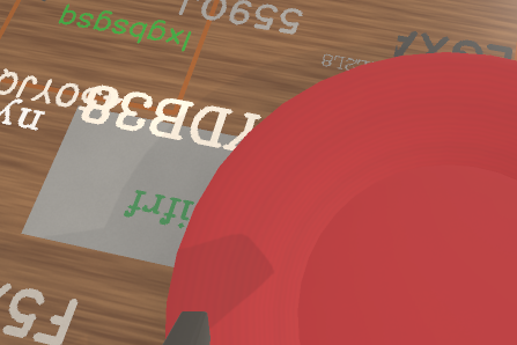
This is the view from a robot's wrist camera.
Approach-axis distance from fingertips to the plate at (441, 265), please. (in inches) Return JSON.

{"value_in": 2}

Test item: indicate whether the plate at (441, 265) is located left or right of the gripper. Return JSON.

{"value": "right"}

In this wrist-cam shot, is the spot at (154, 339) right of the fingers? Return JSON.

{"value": false}

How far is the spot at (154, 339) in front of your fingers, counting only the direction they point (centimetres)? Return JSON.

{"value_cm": 4}

